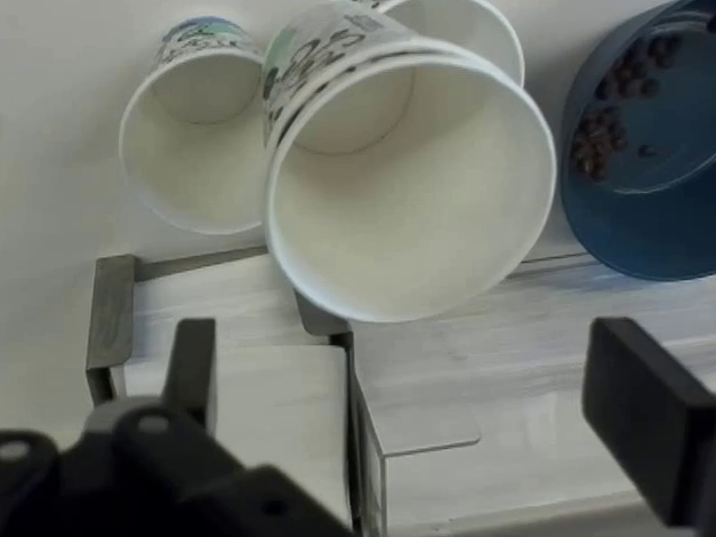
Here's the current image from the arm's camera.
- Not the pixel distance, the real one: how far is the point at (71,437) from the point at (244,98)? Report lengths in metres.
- In the real scene, the point at (71,437) and the point at (244,98) are separated by 0.272 m, point to point.
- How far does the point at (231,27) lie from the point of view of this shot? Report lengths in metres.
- Measured from the camera, the point at (231,27) is 0.414 m away.
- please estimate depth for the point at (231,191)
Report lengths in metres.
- Along the camera's viewing axis, the point at (231,191) is 0.418 m out.
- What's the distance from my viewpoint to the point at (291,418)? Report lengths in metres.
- The point at (291,418) sits 0.471 m from the camera.
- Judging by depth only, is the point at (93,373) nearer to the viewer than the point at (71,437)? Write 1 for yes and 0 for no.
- 1
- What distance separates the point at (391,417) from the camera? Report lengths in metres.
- The point at (391,417) lies at roughly 0.462 m from the camera.
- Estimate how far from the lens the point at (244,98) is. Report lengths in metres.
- Looking through the camera, the point at (244,98) is about 0.465 m away.
